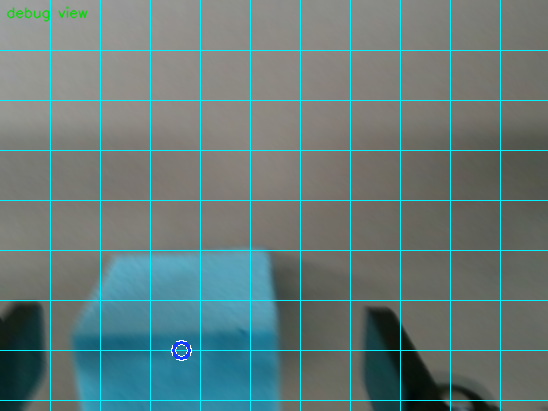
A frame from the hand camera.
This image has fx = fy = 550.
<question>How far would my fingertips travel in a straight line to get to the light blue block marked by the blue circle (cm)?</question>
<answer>around 1.7 centimeters</answer>
